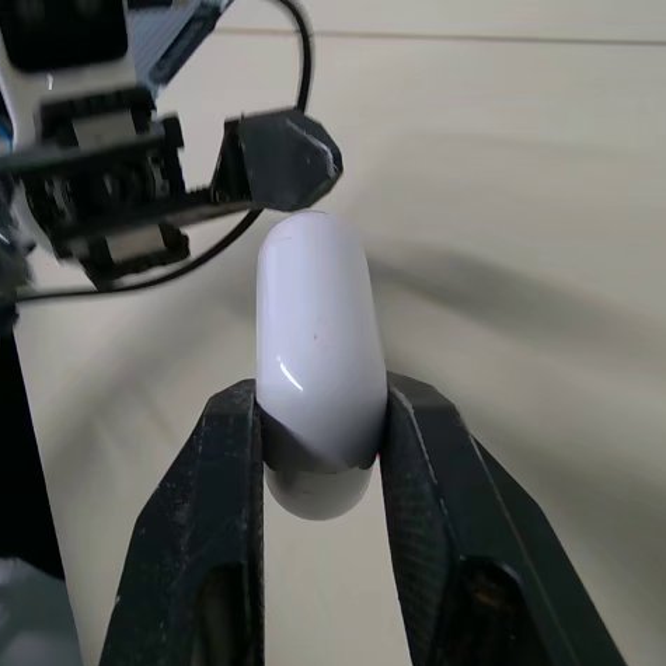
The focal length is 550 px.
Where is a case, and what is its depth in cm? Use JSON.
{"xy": [318, 338], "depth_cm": 8.4}
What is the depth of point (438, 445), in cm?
6.9
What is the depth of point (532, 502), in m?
0.065
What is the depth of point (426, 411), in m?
0.075
